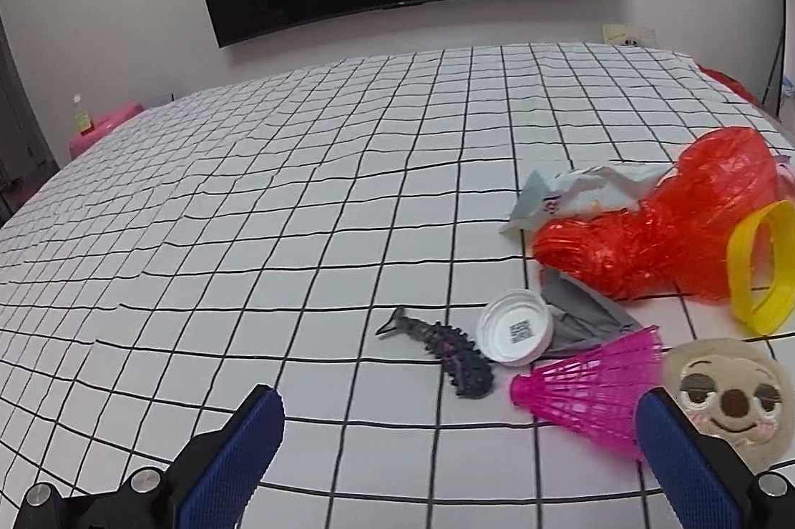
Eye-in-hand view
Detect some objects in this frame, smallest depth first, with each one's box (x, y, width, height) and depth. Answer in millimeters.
- pink shuttlecock: [509, 326, 152, 133], 173 mm
- red plastic bag: [532, 127, 247, 173], 214 mm
- gray cloth: [540, 267, 101, 92], 217 mm
- white bottle cap: [476, 290, 78, 76], 227 mm
- white plastic packet: [501, 164, 170, 70], 247 mm

